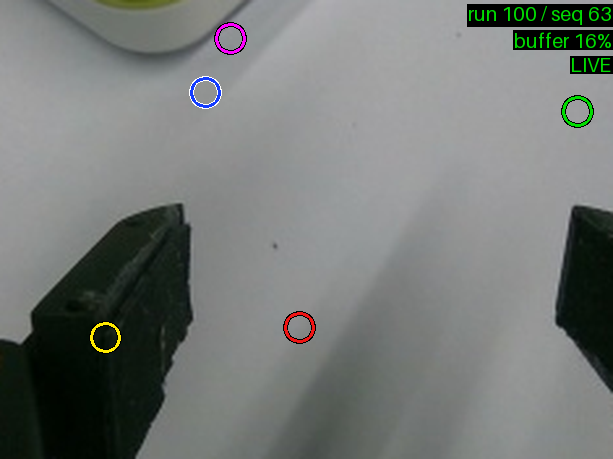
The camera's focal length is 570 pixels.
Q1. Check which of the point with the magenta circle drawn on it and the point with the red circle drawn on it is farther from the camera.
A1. The point with the magenta circle drawn on it is the farther one.

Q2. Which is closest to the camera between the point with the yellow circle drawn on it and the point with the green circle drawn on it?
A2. The point with the yellow circle drawn on it, it seems.

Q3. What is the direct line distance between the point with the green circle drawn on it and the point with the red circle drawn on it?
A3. Around 117 mm.

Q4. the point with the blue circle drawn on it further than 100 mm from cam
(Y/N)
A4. Y

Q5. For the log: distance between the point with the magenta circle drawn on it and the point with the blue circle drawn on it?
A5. Around 24 mm.

